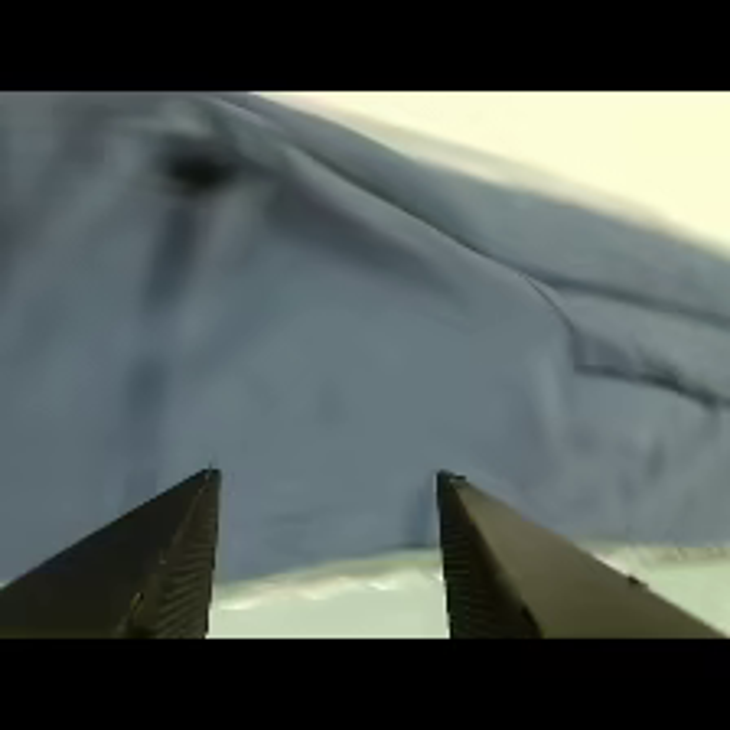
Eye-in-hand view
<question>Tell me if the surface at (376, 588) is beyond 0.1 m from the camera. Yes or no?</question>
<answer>yes</answer>
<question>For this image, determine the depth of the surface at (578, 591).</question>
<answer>7.6 cm</answer>
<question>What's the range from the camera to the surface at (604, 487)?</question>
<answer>39.6 cm</answer>
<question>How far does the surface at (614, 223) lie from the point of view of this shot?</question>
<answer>38.5 cm</answer>
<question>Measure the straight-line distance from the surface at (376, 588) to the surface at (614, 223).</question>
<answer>21.1 cm</answer>
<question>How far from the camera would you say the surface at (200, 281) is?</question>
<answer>28.1 cm</answer>
